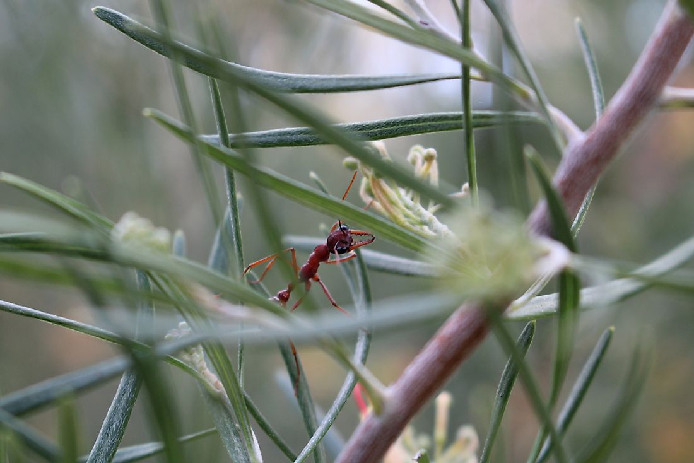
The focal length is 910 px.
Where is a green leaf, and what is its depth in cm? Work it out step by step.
Location: (250, 73)
Endpoints: (98, 17), (456, 78)
Size in the image = sqrt((456 - 98)**2 + (78 - 17)**2) = 363 px
Actual size ~ 3.2 cm
Distance = focal length * actual size / size in the image = 910 * 3.2 / 363 = 8.0 cm
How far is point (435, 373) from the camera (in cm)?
7.8
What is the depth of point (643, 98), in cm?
8.0
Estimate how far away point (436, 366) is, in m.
0.078
